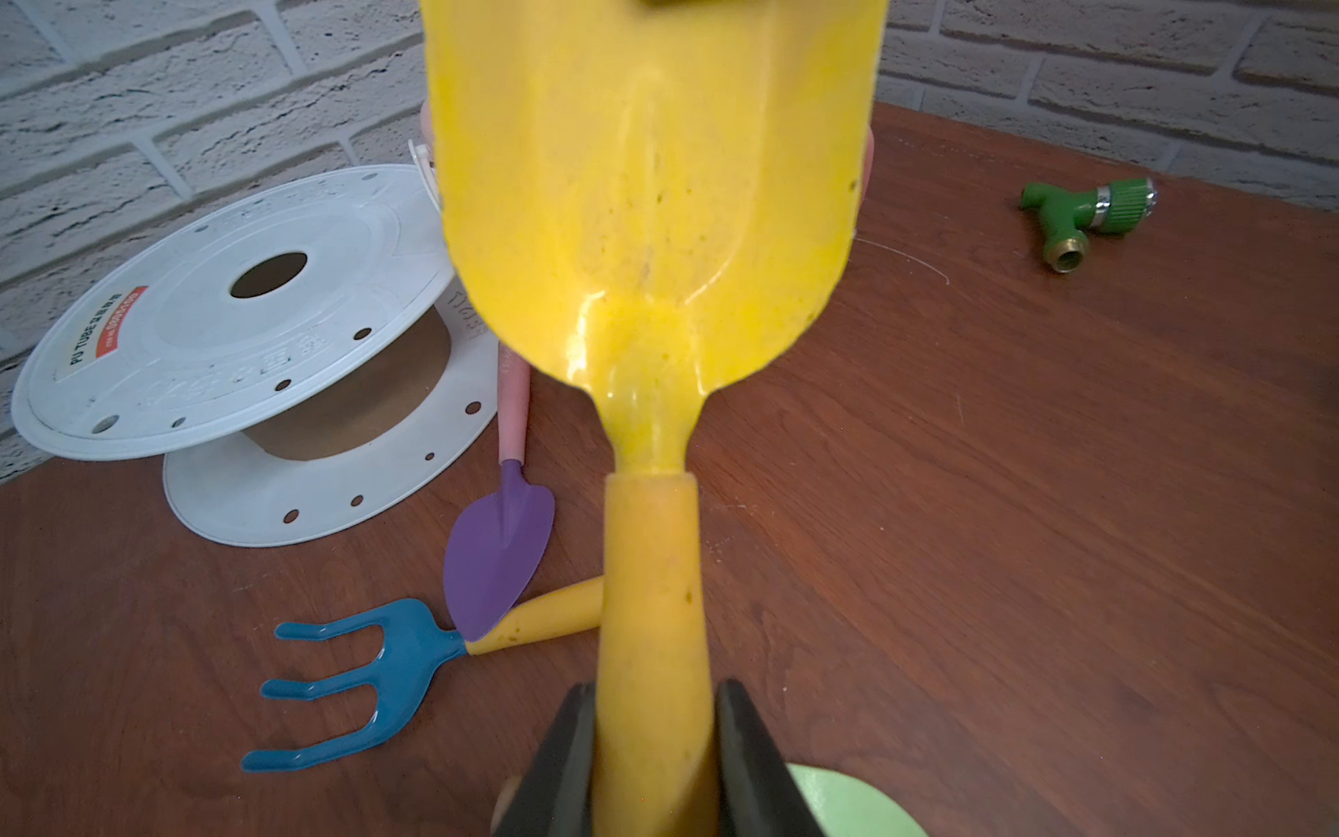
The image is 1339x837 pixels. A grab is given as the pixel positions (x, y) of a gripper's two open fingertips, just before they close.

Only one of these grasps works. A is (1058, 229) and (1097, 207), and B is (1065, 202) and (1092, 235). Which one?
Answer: B

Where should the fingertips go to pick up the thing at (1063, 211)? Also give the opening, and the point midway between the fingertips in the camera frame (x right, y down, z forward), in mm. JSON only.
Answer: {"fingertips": [[1024, 225], [1154, 225]], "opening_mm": 90, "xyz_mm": [348, -157, 380]}

